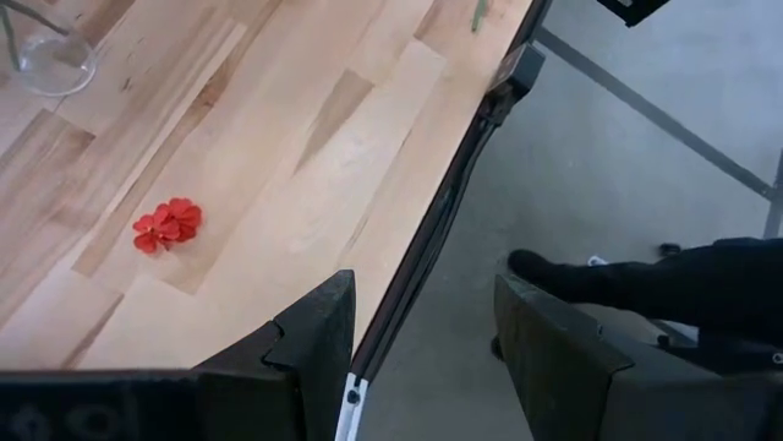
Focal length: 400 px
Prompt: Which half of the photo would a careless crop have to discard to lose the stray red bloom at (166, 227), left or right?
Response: Left

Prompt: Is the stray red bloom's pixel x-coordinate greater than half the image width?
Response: No

